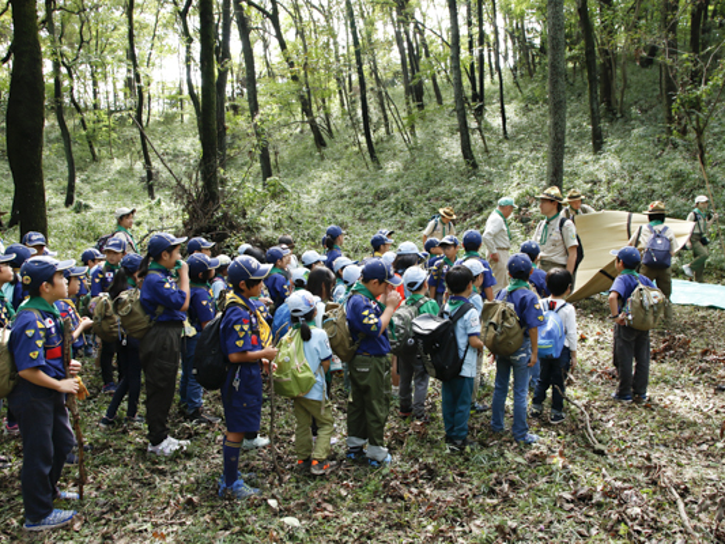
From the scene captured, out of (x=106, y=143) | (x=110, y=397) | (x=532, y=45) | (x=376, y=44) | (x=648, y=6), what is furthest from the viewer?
(x=106, y=143)

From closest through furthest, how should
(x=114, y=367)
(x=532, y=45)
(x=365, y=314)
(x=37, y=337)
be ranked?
(x=37, y=337) < (x=365, y=314) < (x=114, y=367) < (x=532, y=45)

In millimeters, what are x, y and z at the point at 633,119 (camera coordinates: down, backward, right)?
(-6525, -20191, 11544)

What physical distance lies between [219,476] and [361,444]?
1471 millimetres

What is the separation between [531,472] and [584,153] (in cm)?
1713

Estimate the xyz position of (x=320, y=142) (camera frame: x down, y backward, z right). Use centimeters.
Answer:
(-833, -3098, -269)

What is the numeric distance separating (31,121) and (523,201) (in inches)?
540

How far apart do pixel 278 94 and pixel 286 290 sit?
21.2m

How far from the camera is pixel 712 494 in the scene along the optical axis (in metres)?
4.00

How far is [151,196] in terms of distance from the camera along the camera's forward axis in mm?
22902

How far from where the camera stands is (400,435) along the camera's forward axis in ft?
18.5

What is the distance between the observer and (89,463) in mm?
5192

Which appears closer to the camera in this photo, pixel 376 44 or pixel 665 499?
pixel 665 499

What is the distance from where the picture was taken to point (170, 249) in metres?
5.10

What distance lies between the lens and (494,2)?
27.3 meters

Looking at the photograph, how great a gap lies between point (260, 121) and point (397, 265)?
1005 cm

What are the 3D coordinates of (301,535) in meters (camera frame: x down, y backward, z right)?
(2.13, -3.92, -0.49)

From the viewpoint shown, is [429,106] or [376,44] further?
[429,106]

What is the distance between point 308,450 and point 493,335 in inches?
88.6

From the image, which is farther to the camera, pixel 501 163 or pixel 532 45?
pixel 532 45

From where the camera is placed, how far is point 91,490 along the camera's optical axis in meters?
4.70

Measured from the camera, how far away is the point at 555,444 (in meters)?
5.21

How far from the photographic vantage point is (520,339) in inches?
198
